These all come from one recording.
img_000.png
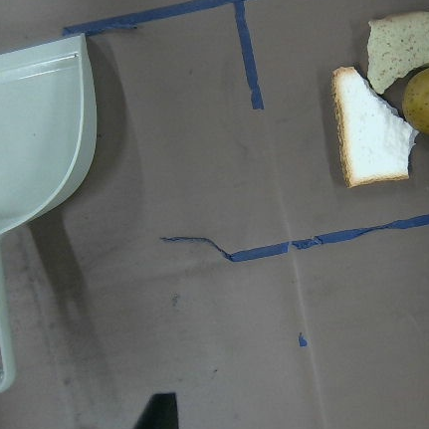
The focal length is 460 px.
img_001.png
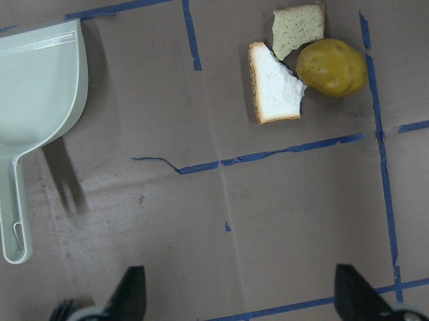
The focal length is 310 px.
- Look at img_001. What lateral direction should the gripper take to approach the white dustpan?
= left
